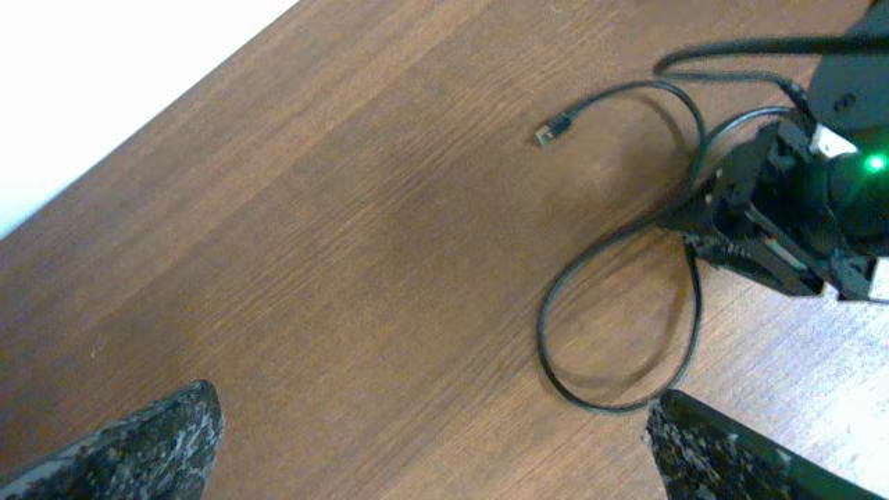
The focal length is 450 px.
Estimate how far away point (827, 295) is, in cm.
33.6
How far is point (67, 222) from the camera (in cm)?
45.5
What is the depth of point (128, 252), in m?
0.437
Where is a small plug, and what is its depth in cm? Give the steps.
Pixel: (557, 125)
Edges: (538, 141), (569, 117)
Size in pixels = sqrt((569 - 538)^2 + (141 - 117)^2) = 39 px
Actual size: about 3.4 cm
Depth = focal length * actual size / size in pixels = 450 * 3.4 / 39 = 39.2 cm
